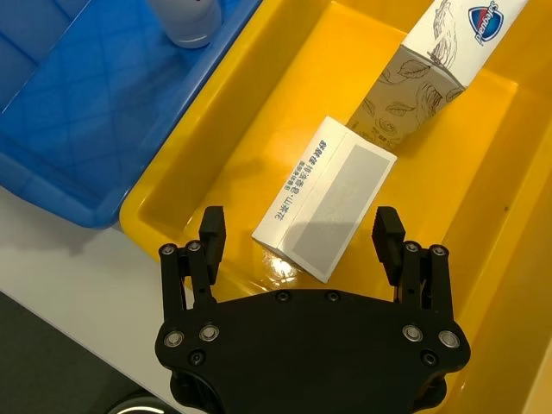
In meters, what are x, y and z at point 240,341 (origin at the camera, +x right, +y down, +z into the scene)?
(-0.012, 0.042, 0.105)

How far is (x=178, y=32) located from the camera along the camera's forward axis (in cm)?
25.5

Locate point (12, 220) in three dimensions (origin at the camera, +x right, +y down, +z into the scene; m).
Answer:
(-0.198, 0.011, 0.250)

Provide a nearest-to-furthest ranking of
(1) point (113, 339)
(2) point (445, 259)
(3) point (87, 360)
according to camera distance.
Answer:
(2) point (445, 259)
(1) point (113, 339)
(3) point (87, 360)

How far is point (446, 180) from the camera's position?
0.234 m

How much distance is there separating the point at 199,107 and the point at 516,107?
0.704ft

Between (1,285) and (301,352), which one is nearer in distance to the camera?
(301,352)

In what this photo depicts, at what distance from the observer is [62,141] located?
0.267m

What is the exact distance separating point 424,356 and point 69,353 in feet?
3.511

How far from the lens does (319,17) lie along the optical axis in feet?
0.862

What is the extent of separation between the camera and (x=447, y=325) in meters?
0.113

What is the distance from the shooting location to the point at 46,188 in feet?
0.618

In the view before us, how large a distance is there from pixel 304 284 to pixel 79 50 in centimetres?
26.6

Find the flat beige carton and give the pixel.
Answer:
(333,202)

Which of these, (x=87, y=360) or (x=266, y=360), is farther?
(x=87, y=360)

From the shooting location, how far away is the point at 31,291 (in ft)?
0.782

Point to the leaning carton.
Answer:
[436, 73]

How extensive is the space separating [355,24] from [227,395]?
26.8 cm

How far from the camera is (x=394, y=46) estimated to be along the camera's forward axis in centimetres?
25.6
